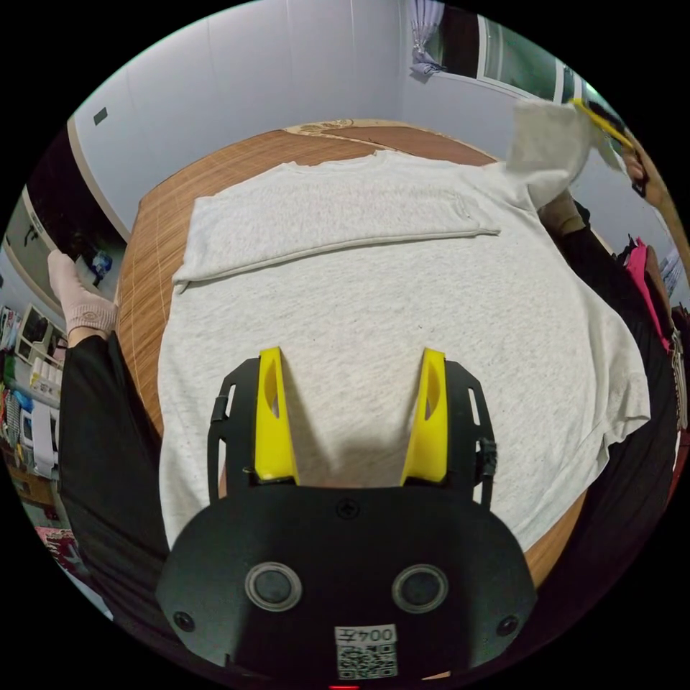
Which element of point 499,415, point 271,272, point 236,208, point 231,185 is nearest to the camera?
point 499,415

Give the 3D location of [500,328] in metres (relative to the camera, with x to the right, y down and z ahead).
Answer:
(0.192, -0.030, 0.213)

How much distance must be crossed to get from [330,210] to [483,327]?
300 mm

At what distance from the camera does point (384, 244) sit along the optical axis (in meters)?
0.271

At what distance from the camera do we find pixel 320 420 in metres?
0.177

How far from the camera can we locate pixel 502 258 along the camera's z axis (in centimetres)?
26.6

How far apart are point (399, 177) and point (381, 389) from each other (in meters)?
0.470

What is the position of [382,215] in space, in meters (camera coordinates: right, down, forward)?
(0.055, -0.226, 0.288)

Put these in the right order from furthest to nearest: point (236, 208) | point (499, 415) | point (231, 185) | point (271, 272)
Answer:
point (231, 185)
point (236, 208)
point (271, 272)
point (499, 415)

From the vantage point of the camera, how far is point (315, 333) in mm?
213

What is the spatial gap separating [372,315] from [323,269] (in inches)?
3.68

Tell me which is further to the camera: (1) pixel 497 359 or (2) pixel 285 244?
(2) pixel 285 244

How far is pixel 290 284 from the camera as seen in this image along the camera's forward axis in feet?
0.784

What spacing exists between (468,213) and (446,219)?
71 mm

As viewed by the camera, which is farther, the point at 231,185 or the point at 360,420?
the point at 231,185

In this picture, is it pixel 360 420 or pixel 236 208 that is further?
pixel 236 208

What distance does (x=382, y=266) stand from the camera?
252 millimetres

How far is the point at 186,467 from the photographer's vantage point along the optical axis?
146 millimetres

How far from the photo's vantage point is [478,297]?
23.2 cm

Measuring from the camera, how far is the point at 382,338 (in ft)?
0.686

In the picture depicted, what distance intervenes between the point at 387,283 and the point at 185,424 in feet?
0.919

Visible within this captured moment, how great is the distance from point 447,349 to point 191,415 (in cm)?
28.1

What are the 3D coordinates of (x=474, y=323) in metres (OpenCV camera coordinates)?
(0.152, -0.035, 0.216)
